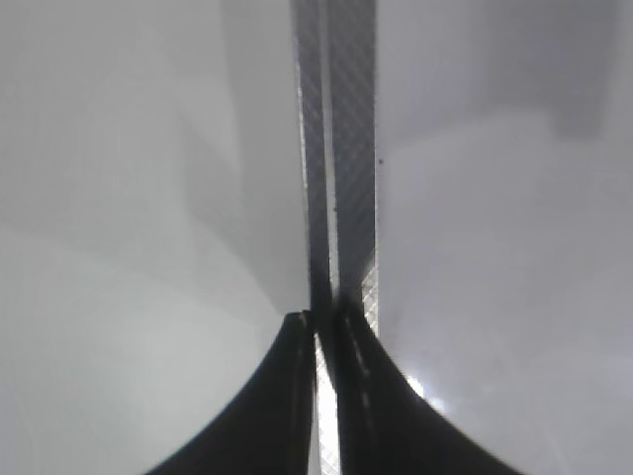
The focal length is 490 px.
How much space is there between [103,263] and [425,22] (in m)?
0.088

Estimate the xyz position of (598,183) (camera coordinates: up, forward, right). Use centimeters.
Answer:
(0.8, 10.7, 6.1)

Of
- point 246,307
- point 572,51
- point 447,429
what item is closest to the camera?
point 447,429

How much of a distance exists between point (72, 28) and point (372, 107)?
0.202 feet

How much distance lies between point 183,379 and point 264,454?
2.66 inches

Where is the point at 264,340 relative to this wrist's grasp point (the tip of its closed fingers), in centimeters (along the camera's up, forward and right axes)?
(0.6, 0.2, -1.6)

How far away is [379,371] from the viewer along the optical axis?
0.291 ft

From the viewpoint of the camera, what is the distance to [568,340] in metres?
0.120

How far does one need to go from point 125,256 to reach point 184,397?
4.1 cm

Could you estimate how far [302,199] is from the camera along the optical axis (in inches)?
4.25

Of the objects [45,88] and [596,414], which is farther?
[596,414]

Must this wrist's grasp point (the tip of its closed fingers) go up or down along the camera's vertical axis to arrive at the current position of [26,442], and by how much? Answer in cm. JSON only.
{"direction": "down", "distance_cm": 2.5}

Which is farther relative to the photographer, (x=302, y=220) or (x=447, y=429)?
(x=302, y=220)

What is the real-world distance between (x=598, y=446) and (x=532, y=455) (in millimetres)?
18

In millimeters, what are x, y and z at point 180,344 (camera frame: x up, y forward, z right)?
(-31, 122, -34)

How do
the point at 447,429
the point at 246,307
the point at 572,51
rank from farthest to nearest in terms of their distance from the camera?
the point at 246,307 > the point at 572,51 > the point at 447,429

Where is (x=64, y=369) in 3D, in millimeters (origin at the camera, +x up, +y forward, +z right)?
(-38, 125, -64)

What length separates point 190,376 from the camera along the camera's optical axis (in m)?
0.125

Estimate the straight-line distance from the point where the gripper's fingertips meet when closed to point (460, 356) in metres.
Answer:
0.033

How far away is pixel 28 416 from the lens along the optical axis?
130 mm

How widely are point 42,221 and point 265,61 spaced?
0.062 meters

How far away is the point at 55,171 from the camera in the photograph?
107 millimetres

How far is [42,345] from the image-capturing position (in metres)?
0.122

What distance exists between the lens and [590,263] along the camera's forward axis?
113 mm

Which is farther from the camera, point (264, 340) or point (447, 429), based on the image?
point (264, 340)

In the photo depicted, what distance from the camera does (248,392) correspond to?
82mm

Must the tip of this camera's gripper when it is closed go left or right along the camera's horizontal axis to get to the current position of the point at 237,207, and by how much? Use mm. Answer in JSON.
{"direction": "left", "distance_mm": 20}
